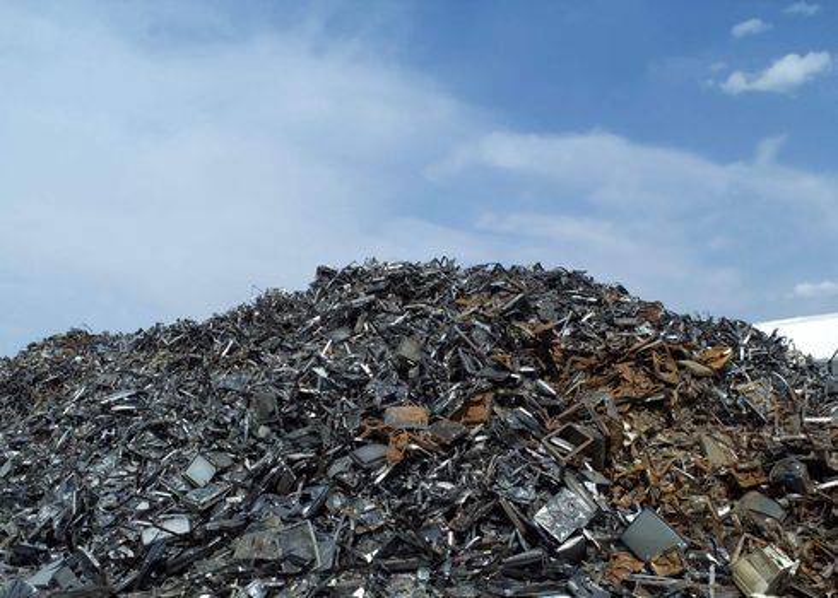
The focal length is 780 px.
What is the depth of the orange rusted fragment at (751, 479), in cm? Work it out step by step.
Opposite edges: (732, 478), (767, 477)
Physical size ≈ 33.1 cm
Size in the image = √((767 - 732)² + (478 - 477)²) = 35 px
Distance = focal length × physical size / size in the image = 780 × 33.1 / 35 = 737.7 cm
